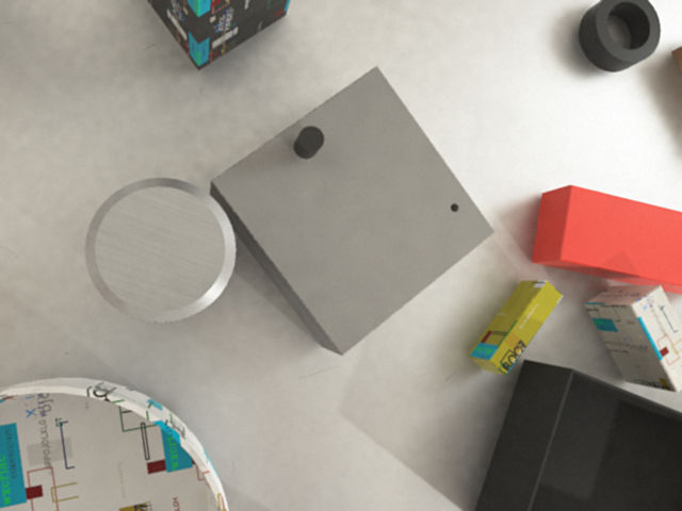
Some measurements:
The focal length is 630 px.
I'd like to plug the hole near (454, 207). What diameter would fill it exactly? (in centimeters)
0.5 centimetres.
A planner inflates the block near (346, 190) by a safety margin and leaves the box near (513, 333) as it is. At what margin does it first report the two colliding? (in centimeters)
5.1 centimetres.
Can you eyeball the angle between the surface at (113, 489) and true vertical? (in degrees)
90°.
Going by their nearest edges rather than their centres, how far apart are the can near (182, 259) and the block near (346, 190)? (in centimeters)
1.1 centimetres.
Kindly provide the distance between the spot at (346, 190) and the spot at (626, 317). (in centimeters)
19.0 centimetres.
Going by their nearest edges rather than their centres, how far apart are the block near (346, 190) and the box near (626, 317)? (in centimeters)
9.8 centimetres.
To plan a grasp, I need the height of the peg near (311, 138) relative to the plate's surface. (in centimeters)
1.7 centimetres.
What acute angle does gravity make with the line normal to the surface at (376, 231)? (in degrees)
0°.
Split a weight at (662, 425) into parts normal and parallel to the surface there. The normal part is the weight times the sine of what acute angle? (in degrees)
90°.
